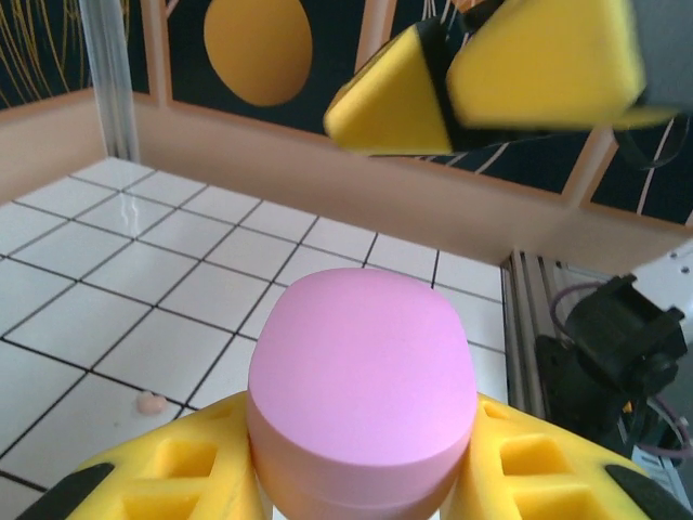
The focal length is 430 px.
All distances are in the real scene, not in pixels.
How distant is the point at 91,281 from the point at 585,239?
0.71m

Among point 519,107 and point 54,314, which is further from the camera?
point 54,314

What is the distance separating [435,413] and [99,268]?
0.55 metres

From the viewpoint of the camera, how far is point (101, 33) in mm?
675

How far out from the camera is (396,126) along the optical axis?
0.19m

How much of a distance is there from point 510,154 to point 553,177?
2.92 inches

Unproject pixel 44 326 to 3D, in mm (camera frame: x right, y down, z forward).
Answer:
(-306, 65, 433)

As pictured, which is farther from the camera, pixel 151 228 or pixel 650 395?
pixel 151 228

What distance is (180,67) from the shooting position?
0.70 m

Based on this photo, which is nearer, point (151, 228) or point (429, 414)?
point (429, 414)

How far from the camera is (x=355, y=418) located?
0.06 m

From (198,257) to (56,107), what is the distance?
0.35m

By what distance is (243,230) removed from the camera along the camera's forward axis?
0.64m

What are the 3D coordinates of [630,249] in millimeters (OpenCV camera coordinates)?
(452, -20, 670)

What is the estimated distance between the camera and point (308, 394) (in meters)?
0.07

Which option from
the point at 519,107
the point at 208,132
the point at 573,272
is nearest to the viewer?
the point at 519,107

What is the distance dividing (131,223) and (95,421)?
32.0cm

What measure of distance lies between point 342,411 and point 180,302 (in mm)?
468

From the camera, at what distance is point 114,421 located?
0.36m

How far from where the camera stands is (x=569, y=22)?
0.09 m

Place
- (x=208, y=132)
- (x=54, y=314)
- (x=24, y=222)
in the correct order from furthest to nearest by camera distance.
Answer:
(x=208, y=132) → (x=24, y=222) → (x=54, y=314)

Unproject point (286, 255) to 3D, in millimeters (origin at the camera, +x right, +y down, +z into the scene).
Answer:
(-81, -10, 601)

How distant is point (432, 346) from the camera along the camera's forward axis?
0.08 metres
